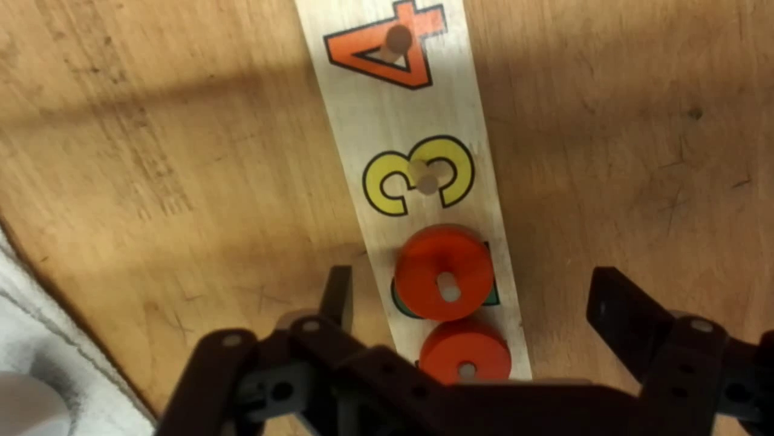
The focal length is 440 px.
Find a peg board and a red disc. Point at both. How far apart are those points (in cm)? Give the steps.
Peg board: pixel (396, 118), depth ≈ 16.7 cm
Red disc: pixel (432, 260), depth ≈ 17.1 cm
Gap in the image plane ≈ 5.6 cm
Depth gap = 17.1 - 16.7 = 0.4 cm
Straight-line distance = √(gap in the image plane² + depth gap²) = √(5.6² + 0.4²) = 5.6 cm
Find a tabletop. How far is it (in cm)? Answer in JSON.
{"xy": [605, 181], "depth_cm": 17.8}
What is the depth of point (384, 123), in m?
0.17
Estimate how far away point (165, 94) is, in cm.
16.3
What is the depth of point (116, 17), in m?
0.15
